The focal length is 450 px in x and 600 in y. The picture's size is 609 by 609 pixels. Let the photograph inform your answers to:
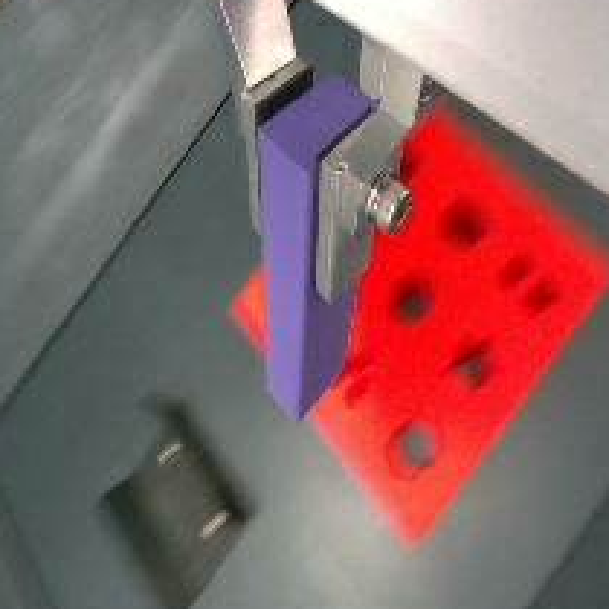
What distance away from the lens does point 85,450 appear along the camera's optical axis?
19.67 inches

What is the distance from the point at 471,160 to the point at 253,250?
0.229 m

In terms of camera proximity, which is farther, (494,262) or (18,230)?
(18,230)

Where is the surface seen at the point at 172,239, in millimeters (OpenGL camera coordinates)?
(-155, 57, -527)

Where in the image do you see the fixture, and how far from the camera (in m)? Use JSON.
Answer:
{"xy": [187, 503], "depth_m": 0.454}

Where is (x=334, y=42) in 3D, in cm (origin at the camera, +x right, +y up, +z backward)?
(3.5, 22.7, -53.0)

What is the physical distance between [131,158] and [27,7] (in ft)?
0.485

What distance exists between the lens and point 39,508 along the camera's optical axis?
49.9cm

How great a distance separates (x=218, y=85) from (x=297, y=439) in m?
0.322

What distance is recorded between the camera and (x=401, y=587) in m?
0.402

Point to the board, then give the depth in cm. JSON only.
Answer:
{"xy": [462, 294], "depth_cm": 39.3}

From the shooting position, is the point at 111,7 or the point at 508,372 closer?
the point at 508,372

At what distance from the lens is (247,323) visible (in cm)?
43.4

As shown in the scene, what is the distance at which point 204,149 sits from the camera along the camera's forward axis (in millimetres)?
542

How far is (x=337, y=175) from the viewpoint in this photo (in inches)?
4.46

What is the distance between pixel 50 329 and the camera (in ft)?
1.731

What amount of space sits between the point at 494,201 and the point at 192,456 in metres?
0.320

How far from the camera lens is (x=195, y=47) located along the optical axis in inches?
20.56

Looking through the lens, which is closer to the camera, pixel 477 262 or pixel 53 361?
pixel 477 262
